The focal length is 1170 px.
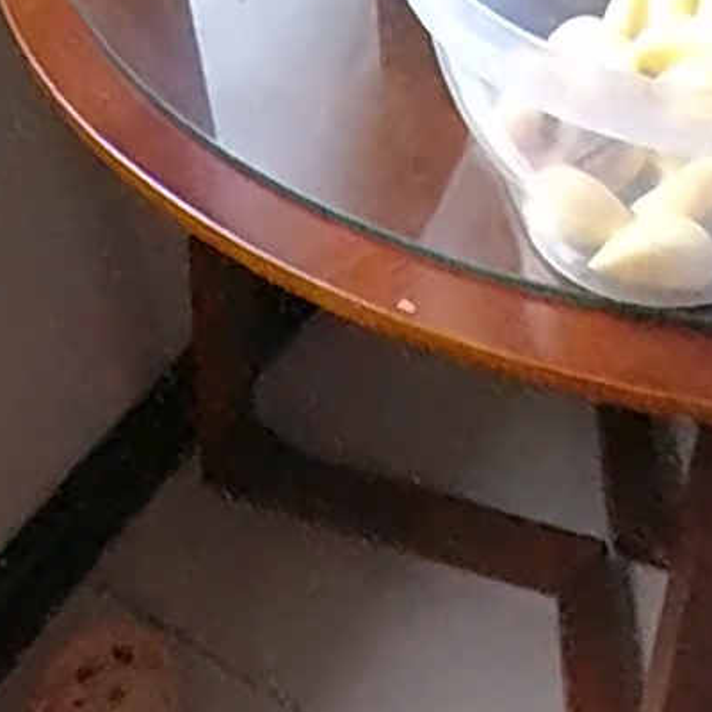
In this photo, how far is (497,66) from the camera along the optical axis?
273 mm

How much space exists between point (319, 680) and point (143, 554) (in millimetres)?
180

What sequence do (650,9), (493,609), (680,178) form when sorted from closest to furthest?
(680,178) < (650,9) < (493,609)

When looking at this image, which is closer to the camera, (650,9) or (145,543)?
(650,9)

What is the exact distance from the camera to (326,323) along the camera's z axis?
0.964 meters

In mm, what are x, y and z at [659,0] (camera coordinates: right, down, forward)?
(85, -100, 325)

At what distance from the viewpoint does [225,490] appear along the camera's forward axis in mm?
968

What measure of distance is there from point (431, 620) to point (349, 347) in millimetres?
226

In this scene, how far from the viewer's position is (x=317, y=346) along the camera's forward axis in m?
0.970

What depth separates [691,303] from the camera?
0.276 metres

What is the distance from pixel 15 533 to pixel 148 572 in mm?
120

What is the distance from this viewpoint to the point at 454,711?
0.859 meters

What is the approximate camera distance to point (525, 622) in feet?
2.830

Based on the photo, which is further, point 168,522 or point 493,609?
point 168,522

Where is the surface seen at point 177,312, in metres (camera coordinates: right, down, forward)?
(-0.142, -0.035, 0.925)

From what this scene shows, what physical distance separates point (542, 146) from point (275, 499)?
703mm

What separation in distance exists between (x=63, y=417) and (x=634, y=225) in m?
0.687

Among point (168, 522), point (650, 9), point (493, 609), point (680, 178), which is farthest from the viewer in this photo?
point (168, 522)

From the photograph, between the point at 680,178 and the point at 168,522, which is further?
the point at 168,522

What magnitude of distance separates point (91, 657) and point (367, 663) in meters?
0.205

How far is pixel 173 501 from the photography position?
0.970 meters

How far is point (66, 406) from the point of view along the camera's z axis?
35.13 inches

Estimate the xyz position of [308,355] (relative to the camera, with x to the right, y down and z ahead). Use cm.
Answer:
(-3.9, -0.1, 97.1)
